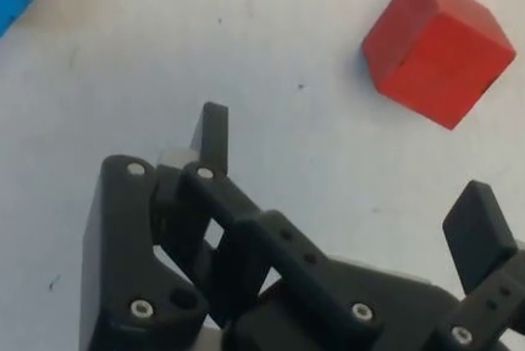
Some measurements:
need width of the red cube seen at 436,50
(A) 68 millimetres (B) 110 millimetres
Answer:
(A) 68 millimetres
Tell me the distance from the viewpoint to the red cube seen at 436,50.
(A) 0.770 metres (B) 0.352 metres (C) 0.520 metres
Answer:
(B) 0.352 metres
